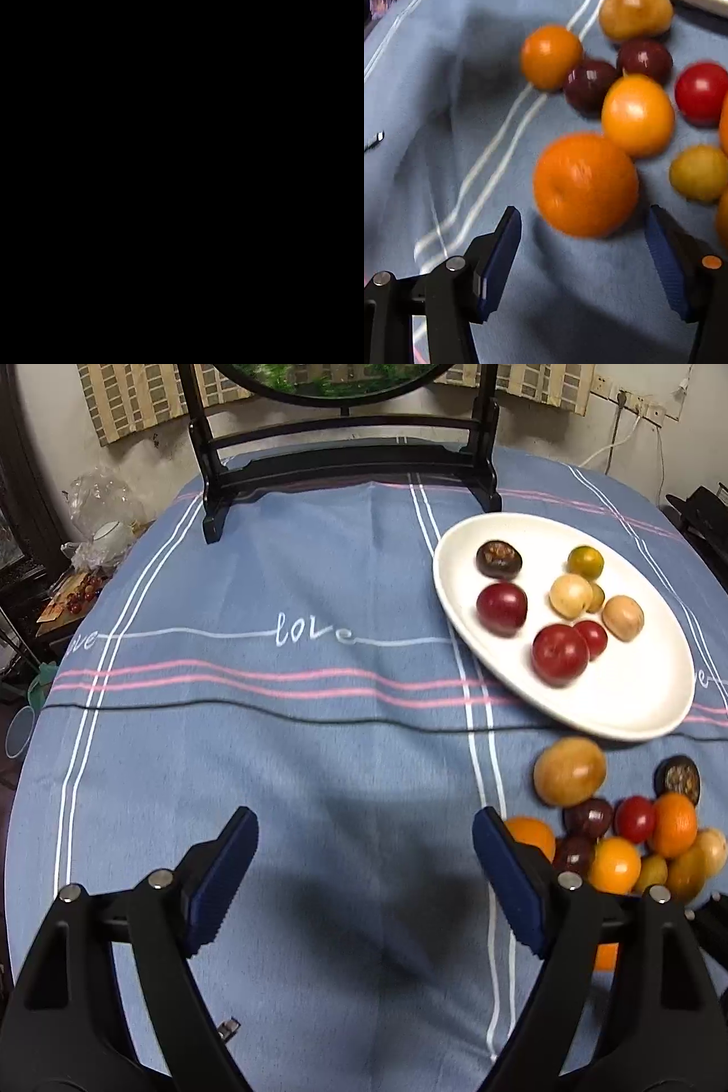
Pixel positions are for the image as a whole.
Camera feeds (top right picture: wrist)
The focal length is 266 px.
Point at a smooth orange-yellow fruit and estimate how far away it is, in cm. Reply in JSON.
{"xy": [637, 116], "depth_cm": 11.2}
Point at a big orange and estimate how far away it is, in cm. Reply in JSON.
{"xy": [586, 184], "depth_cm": 9.6}
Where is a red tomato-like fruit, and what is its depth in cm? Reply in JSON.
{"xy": [703, 92], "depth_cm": 11.2}
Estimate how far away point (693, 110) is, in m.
0.118
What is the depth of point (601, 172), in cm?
9.7
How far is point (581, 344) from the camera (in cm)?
10.1
